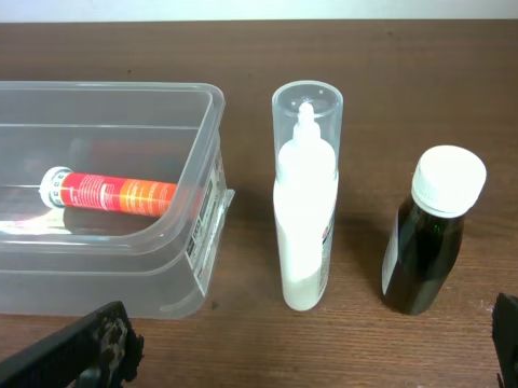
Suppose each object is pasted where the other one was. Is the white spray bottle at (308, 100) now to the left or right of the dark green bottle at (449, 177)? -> Right
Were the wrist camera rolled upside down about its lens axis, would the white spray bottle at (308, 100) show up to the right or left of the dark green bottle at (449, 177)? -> Right
